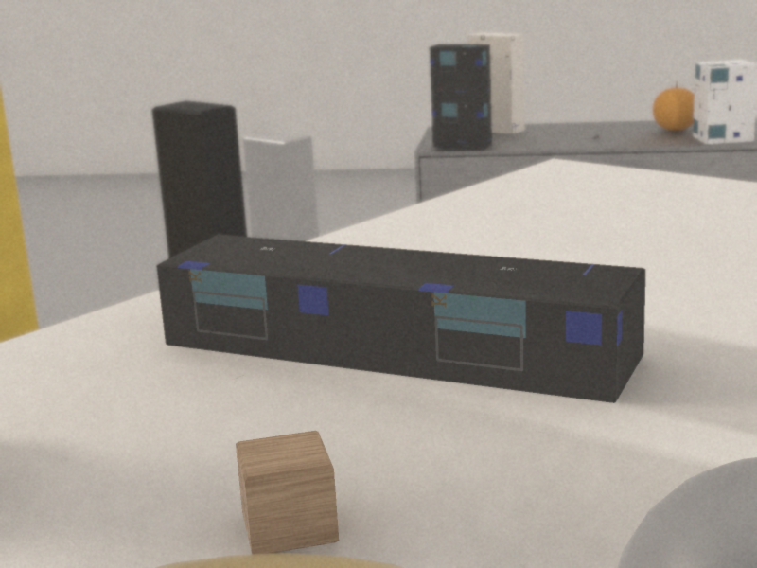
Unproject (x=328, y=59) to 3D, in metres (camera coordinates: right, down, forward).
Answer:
(-0.173, -0.785, 3.865)

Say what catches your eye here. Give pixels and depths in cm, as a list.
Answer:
- box (411, 312): 41.7 cm

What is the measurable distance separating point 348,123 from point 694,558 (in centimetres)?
378.5

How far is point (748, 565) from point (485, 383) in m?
0.23

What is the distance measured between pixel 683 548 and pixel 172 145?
1.41 metres

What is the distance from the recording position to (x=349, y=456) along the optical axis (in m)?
0.37

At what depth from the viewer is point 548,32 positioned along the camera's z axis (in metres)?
3.73

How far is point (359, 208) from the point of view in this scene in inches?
134.87

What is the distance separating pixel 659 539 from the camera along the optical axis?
0.21 metres

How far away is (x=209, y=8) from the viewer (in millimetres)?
3867

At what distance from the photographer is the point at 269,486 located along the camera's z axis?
30.4cm

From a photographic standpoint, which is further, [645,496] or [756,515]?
[645,496]

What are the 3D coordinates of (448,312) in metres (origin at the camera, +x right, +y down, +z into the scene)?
(0.026, 0.011, 0.411)

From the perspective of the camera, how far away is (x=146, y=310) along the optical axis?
51.9 cm

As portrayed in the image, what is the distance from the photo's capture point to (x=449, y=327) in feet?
1.35

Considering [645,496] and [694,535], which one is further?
[645,496]

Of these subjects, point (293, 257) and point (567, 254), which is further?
point (567, 254)

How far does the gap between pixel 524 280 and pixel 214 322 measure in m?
0.13
